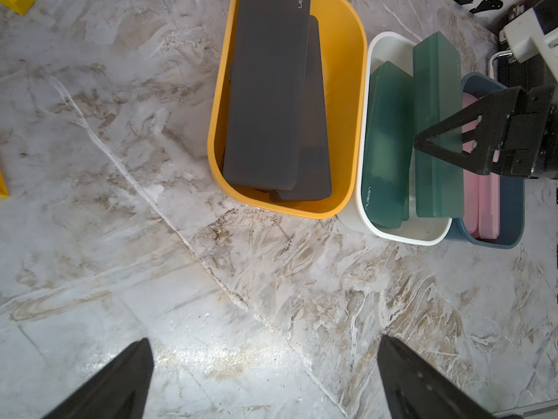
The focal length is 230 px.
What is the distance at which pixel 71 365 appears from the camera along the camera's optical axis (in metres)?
0.201

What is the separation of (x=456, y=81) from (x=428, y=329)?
1.101 ft

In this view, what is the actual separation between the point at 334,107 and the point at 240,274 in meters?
0.234

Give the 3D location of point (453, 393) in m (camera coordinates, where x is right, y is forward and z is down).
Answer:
(0.048, 0.066, 0.047)

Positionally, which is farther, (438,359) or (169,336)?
(438,359)

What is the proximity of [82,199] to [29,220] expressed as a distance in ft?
0.145

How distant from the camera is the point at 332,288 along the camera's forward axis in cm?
31.8

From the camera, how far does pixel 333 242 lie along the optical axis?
326 mm

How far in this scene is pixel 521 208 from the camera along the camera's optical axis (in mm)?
393

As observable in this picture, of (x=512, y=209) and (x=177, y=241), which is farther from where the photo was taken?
(x=512, y=209)

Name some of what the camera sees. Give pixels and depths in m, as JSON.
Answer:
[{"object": "blue bin", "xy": [514, 217], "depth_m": 0.398}, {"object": "yellow bin", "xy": [351, 108], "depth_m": 0.288}]

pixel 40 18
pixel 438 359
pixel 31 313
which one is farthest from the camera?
pixel 438 359

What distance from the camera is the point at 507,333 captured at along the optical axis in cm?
47.4

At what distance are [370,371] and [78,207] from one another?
40.3cm

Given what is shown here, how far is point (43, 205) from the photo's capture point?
204mm

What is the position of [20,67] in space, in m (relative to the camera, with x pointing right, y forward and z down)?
(-0.238, 0.206, -0.123)

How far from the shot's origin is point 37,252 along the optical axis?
0.653 ft

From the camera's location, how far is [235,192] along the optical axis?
21.1cm
